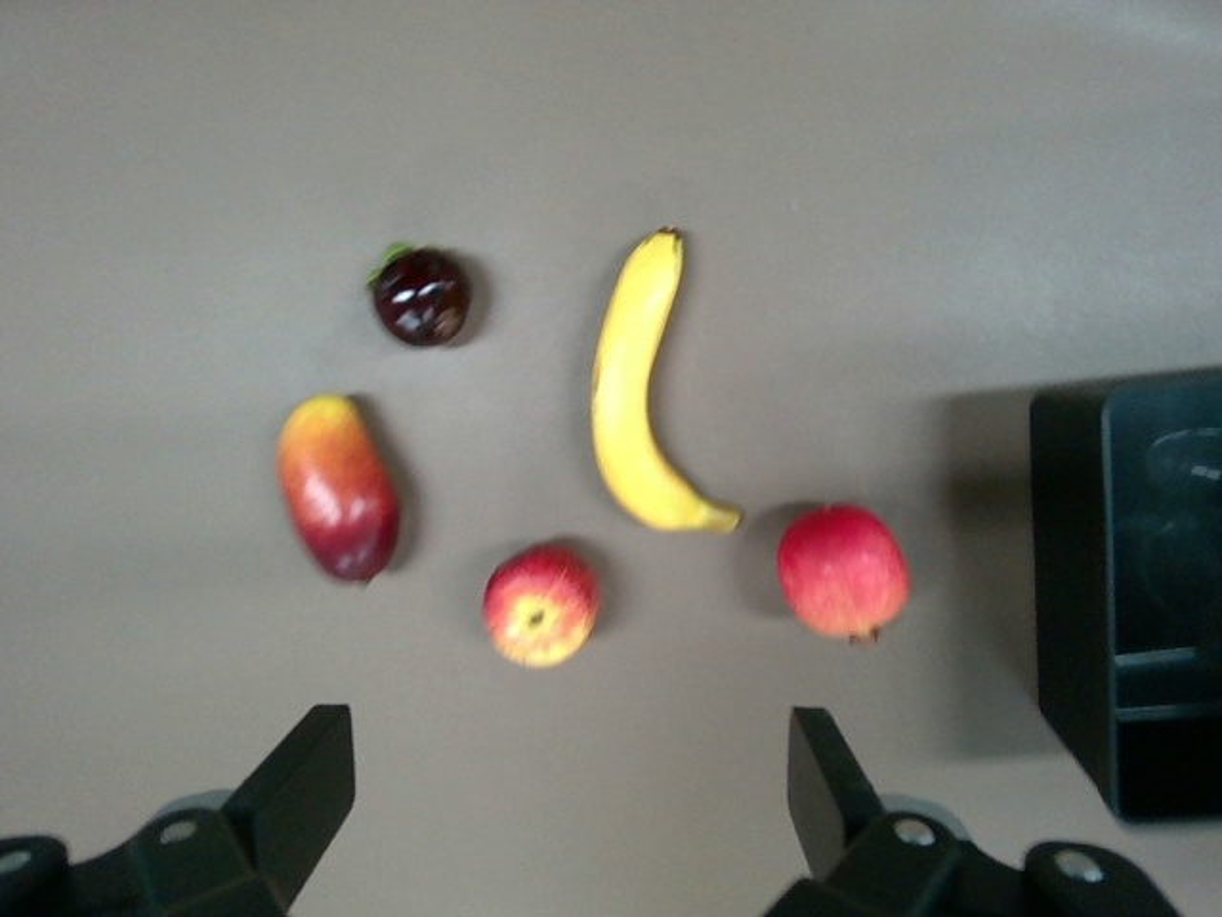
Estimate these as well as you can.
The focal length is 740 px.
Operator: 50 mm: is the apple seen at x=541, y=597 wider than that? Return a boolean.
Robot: true
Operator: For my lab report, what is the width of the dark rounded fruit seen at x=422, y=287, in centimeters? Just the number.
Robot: 5.8
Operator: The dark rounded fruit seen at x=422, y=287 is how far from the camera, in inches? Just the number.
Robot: 17.1
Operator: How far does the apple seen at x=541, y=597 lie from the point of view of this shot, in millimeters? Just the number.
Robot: 445
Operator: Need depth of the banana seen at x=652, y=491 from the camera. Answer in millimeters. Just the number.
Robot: 459
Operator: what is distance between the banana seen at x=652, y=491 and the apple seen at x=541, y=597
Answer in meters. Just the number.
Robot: 0.093
